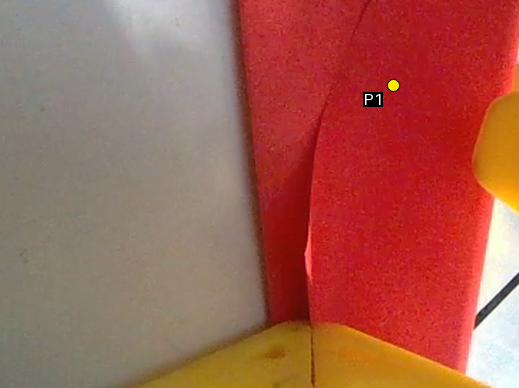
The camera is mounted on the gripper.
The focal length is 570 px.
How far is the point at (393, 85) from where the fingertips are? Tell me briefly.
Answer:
The fingertips are 47 mm from the point at (393, 85).
